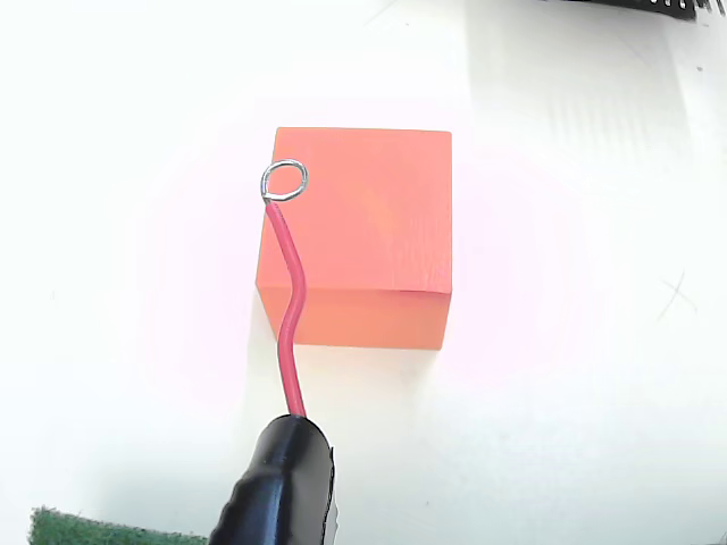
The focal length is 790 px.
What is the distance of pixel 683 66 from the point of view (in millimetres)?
303

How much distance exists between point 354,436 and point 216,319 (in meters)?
0.061

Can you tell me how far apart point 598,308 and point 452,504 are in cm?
8.2

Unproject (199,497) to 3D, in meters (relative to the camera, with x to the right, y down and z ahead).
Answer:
(-0.058, 0.070, 0.230)

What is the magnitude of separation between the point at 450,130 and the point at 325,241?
0.097 metres

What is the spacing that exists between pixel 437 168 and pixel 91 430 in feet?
0.463

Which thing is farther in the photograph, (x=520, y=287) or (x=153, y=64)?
(x=153, y=64)

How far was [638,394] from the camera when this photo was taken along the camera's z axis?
0.242 m

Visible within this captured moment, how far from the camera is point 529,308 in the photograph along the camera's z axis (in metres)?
0.256

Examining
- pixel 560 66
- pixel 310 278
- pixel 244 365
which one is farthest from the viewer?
pixel 560 66

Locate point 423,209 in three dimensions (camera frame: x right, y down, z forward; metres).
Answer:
(0.010, -0.018, 0.216)

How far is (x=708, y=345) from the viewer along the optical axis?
0.248 m

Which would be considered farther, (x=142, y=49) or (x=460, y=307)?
(x=142, y=49)

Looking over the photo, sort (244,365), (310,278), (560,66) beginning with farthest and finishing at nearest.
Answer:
(560,66)
(244,365)
(310,278)

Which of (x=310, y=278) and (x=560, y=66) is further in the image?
(x=560, y=66)

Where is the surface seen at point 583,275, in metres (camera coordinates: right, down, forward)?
(0.068, 0.000, 0.261)

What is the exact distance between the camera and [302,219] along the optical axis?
0.706ft

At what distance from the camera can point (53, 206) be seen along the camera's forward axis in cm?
27.9

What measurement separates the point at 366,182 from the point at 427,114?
0.083 meters

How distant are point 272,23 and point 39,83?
10.9 centimetres

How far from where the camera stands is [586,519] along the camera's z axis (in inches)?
8.85

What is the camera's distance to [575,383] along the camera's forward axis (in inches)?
9.62

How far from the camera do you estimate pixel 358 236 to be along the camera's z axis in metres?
0.213
